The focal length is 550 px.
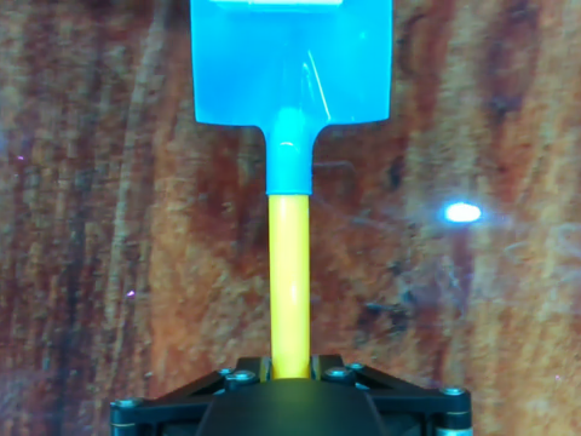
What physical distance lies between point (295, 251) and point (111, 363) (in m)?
0.22

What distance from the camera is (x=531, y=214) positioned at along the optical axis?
1.076 ft

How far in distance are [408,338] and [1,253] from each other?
0.826 feet

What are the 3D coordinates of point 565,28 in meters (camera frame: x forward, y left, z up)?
(0.318, -0.160, 0.110)

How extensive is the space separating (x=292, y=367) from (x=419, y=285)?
0.19 meters

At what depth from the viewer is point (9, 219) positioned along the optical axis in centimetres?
33.0

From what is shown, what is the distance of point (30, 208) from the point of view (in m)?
0.33

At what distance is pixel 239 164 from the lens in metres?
0.33

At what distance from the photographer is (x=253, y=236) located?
330mm

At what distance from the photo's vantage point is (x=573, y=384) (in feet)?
1.10

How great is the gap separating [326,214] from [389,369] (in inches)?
4.08

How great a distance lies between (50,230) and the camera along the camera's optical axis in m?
0.33

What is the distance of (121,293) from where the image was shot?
1.093ft

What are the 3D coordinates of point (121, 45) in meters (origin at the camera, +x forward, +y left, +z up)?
(0.321, 0.098, 0.100)

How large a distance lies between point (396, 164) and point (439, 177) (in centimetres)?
2.7

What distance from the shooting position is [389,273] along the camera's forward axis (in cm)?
33.2

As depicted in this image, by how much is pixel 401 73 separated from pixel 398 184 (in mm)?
65

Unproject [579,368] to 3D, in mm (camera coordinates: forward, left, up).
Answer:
(336, -178, -93)
